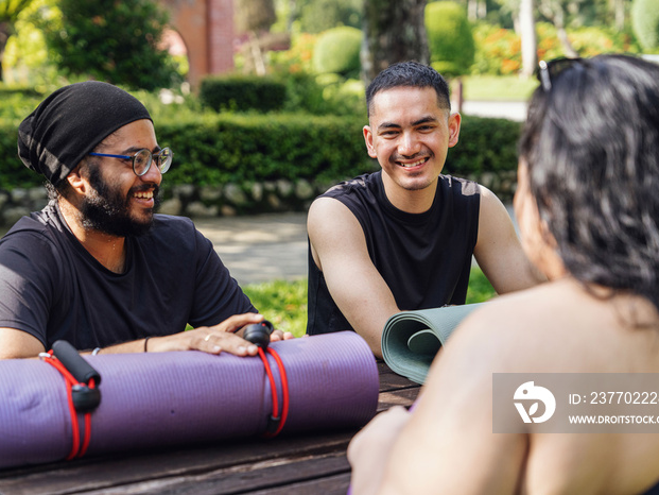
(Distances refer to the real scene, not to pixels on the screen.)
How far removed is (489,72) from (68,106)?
39.9 m

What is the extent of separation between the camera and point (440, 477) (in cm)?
114

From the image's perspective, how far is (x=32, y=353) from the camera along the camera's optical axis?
2.25 m

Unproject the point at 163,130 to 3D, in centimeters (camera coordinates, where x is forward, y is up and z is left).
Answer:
(955, 136, 192)

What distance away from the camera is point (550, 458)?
1.15 metres

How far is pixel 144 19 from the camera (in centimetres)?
1398

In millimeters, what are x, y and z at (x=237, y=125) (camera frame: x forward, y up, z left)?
(10103, 1488, 1131)

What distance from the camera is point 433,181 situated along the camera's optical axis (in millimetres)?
3198

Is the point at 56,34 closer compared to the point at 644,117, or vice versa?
the point at 644,117

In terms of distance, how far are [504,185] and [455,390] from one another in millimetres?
11321

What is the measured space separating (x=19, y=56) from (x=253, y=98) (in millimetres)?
12392

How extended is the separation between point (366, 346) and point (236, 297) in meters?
1.03

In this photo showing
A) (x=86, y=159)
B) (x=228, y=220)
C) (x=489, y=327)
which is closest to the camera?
(x=489, y=327)

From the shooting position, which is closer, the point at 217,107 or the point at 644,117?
the point at 644,117

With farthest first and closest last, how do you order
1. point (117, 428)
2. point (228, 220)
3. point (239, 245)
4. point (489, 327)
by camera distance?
1. point (228, 220)
2. point (239, 245)
3. point (117, 428)
4. point (489, 327)

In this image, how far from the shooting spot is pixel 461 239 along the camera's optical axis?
3.23 meters

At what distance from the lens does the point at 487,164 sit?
1190cm

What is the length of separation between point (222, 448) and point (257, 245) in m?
6.84

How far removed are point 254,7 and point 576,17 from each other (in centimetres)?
3467

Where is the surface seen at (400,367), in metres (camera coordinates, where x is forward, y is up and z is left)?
(2.45, -0.35, -0.21)

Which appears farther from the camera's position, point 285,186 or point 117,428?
point 285,186

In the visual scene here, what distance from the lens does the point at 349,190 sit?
3.23 m

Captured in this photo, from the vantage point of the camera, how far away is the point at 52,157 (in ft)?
8.69
